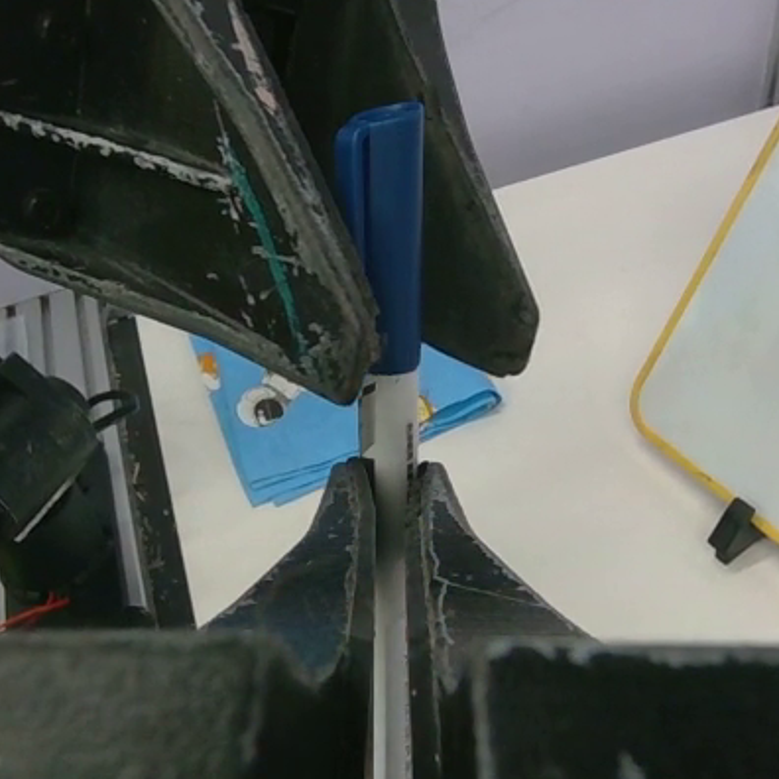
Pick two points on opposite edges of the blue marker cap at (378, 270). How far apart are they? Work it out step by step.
Actual span ≈ 3.9 cm
Edges: (378, 109), (378, 372)
Apparent span = 372 - 109 = 263 px
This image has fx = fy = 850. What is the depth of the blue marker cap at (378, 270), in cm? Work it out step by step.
Depth = focal length * actual span / apparent span = 850 * 3.9 / 263 = 12.6 cm
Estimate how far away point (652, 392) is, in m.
0.524
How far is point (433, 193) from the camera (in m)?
0.151
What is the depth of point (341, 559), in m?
0.098
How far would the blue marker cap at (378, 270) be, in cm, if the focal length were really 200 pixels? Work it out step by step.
Depth = focal length * actual span / apparent span = 200 * 3.9 / 263 = 3.0 cm
